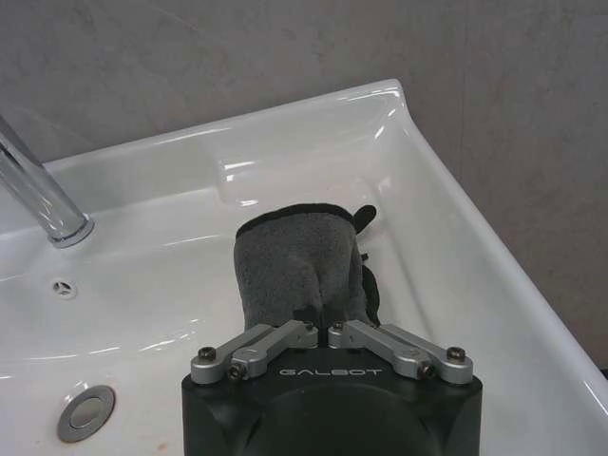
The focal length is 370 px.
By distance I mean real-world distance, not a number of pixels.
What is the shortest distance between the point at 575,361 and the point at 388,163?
0.793ft

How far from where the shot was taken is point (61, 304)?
41.3 centimetres

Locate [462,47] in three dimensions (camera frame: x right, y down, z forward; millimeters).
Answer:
(179, -203, 406)

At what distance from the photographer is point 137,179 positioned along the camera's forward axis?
1.445 ft

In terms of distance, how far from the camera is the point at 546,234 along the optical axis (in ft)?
1.901

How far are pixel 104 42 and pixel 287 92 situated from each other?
0.195 meters

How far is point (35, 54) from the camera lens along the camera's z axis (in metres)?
0.381

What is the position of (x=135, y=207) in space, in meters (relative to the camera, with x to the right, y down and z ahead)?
(-0.201, -0.028, 0.452)

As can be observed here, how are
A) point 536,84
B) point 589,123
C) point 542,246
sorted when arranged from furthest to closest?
1. point 542,246
2. point 589,123
3. point 536,84

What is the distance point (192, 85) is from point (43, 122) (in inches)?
7.07

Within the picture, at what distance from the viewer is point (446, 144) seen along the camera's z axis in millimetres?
476

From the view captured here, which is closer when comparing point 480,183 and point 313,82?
point 313,82

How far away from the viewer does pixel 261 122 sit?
414mm

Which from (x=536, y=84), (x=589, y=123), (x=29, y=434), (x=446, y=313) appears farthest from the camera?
(x=589, y=123)

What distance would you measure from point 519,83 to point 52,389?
64.8 centimetres

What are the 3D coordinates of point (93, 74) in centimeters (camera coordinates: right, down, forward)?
(-22.2, -16.8, 39.6)

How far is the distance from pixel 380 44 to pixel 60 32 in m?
0.330

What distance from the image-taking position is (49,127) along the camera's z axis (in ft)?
1.403

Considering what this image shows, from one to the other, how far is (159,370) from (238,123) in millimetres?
287

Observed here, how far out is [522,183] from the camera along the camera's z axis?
0.520 meters

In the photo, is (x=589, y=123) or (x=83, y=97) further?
(x=589, y=123)

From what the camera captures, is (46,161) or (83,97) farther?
(46,161)

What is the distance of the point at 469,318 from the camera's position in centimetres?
21.9
